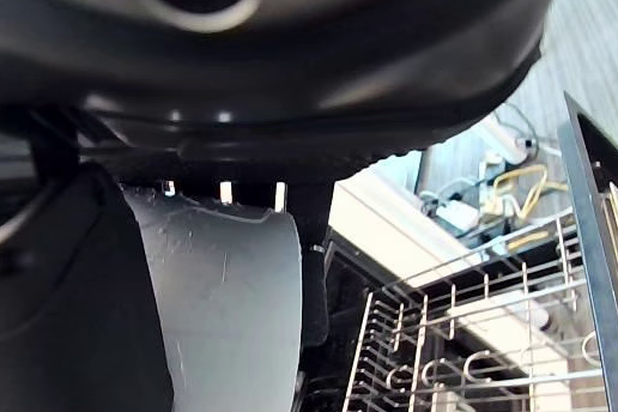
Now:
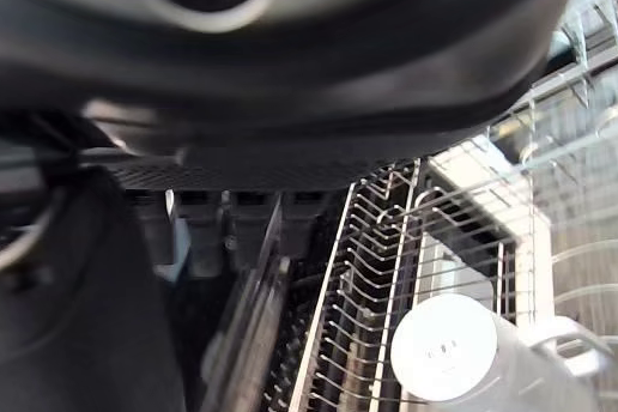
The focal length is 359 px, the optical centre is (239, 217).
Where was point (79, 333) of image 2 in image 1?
on the gripper
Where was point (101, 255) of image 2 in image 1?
on the gripper
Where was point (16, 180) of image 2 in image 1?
moved
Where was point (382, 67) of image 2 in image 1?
on the gripper
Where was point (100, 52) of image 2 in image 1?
on the gripper
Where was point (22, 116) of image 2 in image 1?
on the gripper
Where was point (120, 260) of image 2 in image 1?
on the gripper
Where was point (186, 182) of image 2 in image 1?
on the gripper
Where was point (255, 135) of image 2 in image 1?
on the gripper
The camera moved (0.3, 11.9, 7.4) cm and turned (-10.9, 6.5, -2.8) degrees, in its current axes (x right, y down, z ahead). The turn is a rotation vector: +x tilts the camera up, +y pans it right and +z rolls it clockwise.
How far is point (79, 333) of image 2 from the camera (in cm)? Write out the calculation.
Match in image 1: it moves with the camera, so can't triangulate
Depth ≈ 6.0 cm
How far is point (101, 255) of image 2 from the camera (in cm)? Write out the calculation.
Match in image 1: it moves with the camera, so can't triangulate
Depth ≈ 6.5 cm
